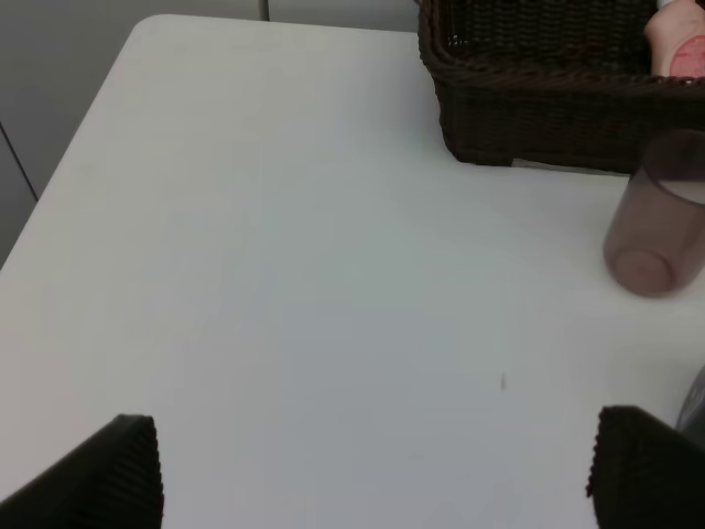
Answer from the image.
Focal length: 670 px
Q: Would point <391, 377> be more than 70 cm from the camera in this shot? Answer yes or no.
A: no
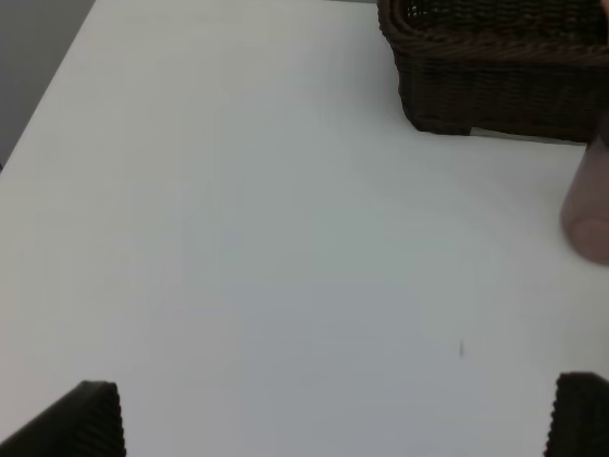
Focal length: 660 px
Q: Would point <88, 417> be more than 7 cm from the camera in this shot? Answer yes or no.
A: yes
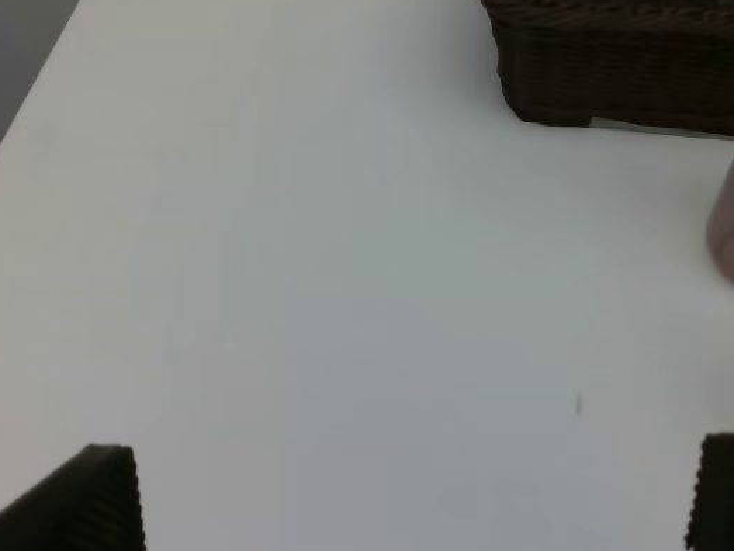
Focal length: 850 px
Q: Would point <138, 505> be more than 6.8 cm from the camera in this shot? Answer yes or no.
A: yes
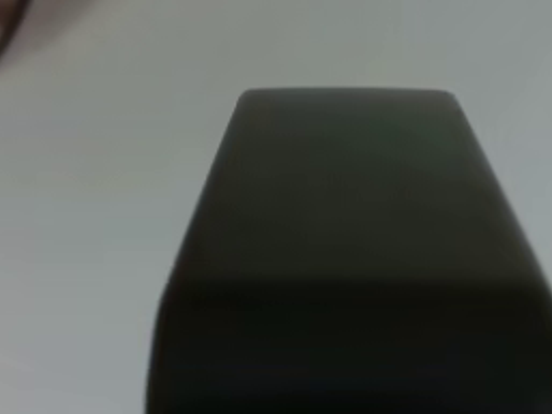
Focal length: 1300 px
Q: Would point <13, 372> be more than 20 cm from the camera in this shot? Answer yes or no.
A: yes
